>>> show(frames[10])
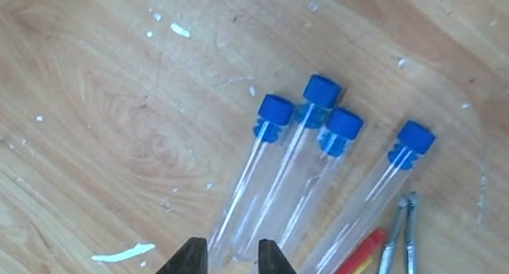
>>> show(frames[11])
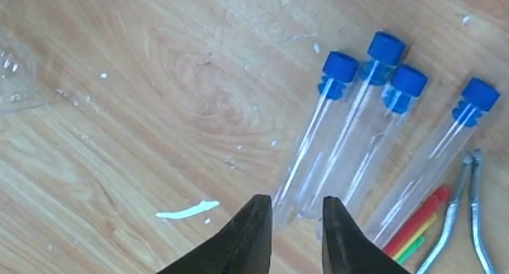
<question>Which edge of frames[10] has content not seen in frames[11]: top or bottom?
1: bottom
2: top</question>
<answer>2</answer>
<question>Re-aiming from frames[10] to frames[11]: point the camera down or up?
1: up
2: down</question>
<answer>2</answer>
